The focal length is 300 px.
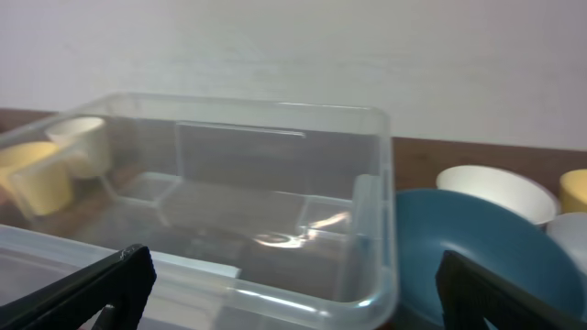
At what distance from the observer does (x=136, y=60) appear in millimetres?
651

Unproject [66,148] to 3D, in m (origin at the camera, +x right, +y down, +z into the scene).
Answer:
(-0.277, -0.018, 0.363)

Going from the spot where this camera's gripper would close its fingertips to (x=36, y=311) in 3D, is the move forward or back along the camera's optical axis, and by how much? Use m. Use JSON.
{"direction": "back", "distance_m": 0.039}

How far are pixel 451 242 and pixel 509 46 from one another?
1.142 feet

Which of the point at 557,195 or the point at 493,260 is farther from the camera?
the point at 557,195

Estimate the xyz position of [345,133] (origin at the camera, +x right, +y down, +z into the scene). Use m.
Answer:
(0.065, -0.036, 0.358)

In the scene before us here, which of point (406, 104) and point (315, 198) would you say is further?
point (406, 104)

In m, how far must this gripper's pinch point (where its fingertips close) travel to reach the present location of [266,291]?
0.048

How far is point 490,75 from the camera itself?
48.7cm

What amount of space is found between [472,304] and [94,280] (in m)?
0.094

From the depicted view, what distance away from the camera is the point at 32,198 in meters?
0.328

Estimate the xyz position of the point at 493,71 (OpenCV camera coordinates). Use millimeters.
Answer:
(332, -152, 482)

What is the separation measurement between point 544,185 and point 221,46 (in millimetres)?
589

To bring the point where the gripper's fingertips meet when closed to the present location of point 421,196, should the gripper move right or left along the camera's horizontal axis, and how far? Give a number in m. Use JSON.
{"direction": "right", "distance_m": 0.143}

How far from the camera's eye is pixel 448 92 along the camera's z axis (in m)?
0.515

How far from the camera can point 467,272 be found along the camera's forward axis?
0.079 meters

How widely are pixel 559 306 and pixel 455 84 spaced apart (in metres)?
0.381

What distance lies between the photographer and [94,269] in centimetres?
7.3

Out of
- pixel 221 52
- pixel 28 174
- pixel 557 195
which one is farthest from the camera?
pixel 221 52

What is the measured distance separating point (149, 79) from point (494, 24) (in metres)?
0.665

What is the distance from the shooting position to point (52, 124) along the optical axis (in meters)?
0.352

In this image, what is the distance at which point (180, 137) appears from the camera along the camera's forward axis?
1.405 feet

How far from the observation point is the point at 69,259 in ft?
0.570

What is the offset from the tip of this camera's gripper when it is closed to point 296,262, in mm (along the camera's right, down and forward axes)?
(6, 70, 220)

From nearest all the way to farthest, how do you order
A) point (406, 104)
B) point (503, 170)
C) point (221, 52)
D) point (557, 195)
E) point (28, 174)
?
point (28, 174), point (557, 195), point (503, 170), point (406, 104), point (221, 52)

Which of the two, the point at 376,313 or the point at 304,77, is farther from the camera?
the point at 304,77

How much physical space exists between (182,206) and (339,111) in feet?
0.800
